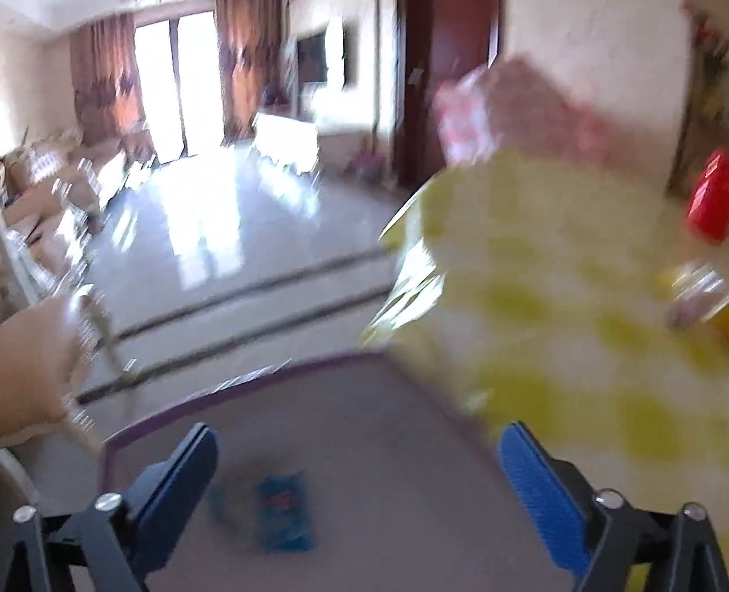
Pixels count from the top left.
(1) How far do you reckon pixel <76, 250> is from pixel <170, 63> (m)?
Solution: They're about 3.31m apart.
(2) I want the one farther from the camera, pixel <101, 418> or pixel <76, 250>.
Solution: Pixel <76, 250> lies farther out.
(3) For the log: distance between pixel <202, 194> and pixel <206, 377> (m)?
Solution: I'd say 2.27m.
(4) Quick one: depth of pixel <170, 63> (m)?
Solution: Approximately 3.33m.
